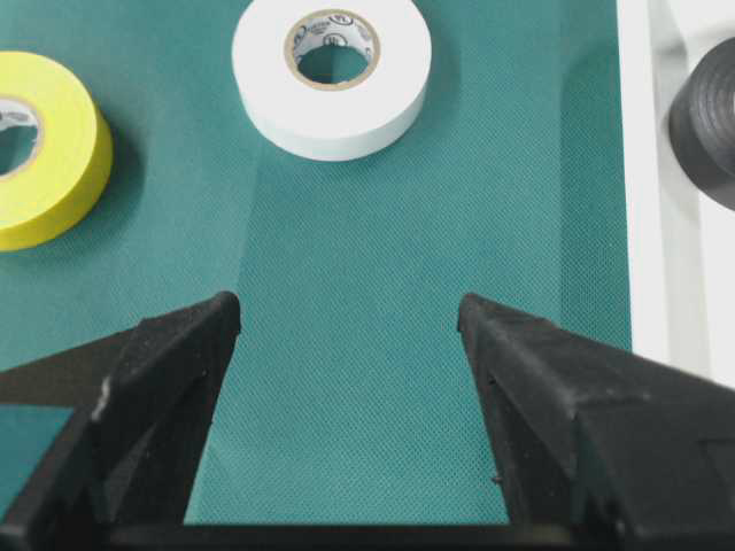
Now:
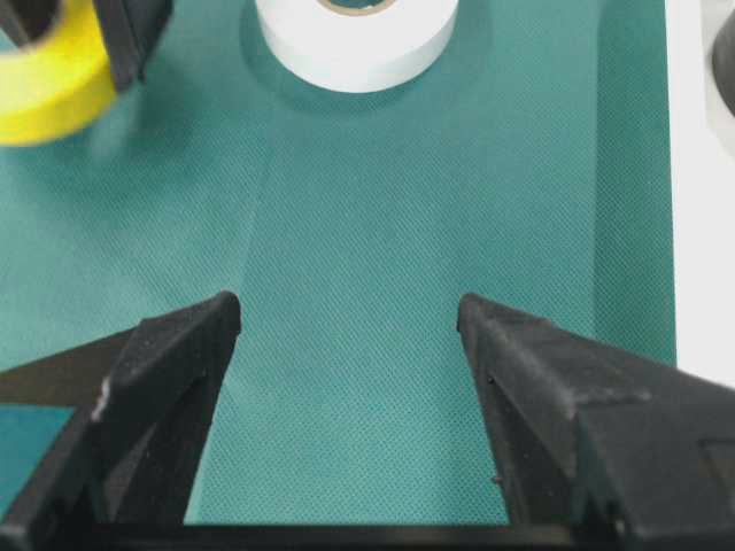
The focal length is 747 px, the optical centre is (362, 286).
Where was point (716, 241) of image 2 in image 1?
[673, 296]
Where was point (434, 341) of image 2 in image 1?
[412, 396]
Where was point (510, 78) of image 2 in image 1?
[478, 144]
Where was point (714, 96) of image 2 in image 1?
[669, 159]
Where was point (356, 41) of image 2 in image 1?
[333, 115]
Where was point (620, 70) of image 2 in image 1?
[581, 135]
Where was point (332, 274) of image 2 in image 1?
[314, 334]
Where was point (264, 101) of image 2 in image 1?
[248, 170]
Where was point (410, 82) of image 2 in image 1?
[385, 149]
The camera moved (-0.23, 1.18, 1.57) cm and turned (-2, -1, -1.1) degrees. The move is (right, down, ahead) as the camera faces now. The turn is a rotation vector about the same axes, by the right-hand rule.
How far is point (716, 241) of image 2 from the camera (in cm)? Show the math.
Match in image 1: (673, 296)
Lens distortion: small
Without the rotation = (673, 296) rotated by (2, 1, 1.1) degrees = (688, 276)
Disparity in y = 276 - 241 = 35 px
Pixels from centre = 276 - 286 = -10 px
Depth = (focal length * move down - pixels from centre * move ahead) / disparity = (747 * 1.18 - (-10) * 1.57) / 35 = (881.46 - (-15.7)) / 35 = 897.16 / 35 = 25.6 cm
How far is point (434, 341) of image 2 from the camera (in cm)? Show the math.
Match in image 1: (412, 396)
Lens distortion: small
Without the rotation = (412, 396) rotated by (2, 1, 1.1) degrees = (423, 371)
Disparity in y = 371 - 341 = 30 px
Pixels from centre = 371 - 286 = 85 px
Depth = (focal length * move down - pixels from centre * move ahead) / disparity = (747 * 1.18 - 85 * 1.57) / 30 = (881.46 - 133.45) / 30 = 748.01 / 30 = 24.9 cm
